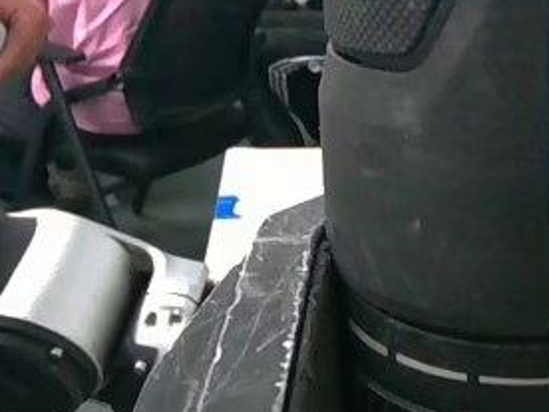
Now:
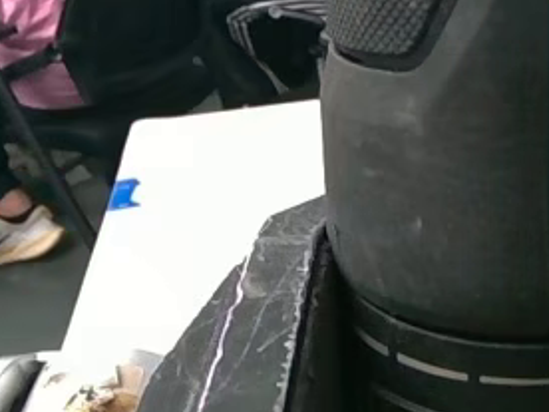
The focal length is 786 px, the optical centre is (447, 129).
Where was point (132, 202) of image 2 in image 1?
[234, 214]
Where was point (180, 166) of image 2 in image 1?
[270, 190]
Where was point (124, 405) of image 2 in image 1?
hidden
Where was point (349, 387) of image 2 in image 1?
on the gripper
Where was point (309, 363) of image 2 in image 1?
on the gripper
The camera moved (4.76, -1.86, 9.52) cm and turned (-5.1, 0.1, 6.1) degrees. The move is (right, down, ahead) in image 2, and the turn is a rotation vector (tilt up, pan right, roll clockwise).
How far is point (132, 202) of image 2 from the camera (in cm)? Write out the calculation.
Match in image 1: (234, 214)
Lens distortion: small
Corrected for the turn = (234, 214) rotated by (5.1, -0.1, -6.1) degrees = (240, 166)
Disparity in x = 240 - 132 = 108 px
Pixels from centre = 240 - 447 = -207 px
Depth = (focal length · move right - pixels from centre · move ahead) / disparity = (786 · 4.76 - (-207) · 9.52) / 108 = (3741.36 - (-1970.64)) / 108 = 5712 / 108 = 52.9 cm
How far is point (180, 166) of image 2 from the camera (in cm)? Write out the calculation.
Match in image 1: (270, 190)
Lens distortion: small
Corrected for the turn = (270, 190) rotated by (5.1, -0.1, -6.1) degrees = (273, 139)
Disparity in x = 273 - 180 = 93 px
Pixels from centre = 273 - 447 = -174 px
Depth = (focal length · move right - pixels from centre · move ahead) / disparity = (786 · 4.76 - (-174) · 9.52) / 93 = (3741.36 - (-1656.48)) / 93 = 5397.84 / 93 = 58.0 cm
